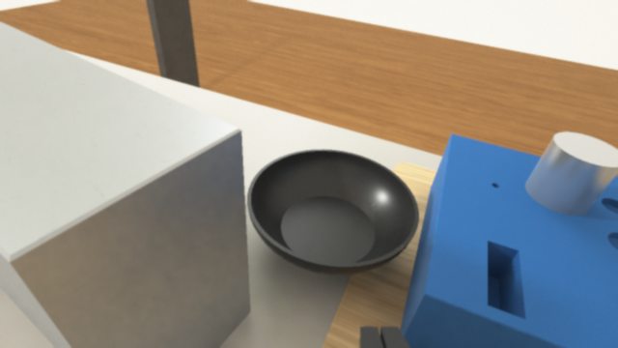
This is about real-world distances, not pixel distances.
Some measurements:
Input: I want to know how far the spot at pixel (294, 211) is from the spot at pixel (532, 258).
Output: 13.5 cm
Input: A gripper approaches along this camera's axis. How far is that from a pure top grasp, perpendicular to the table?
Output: 52 degrees
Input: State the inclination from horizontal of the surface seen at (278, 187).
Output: 51 degrees
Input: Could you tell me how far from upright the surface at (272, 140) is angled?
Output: 90 degrees
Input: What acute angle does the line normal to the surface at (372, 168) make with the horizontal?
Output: 15 degrees
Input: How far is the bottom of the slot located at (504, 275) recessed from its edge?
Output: 2.2 cm
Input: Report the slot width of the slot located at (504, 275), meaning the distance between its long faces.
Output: 1.4 cm
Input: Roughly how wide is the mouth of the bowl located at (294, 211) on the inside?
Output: 9.8 cm
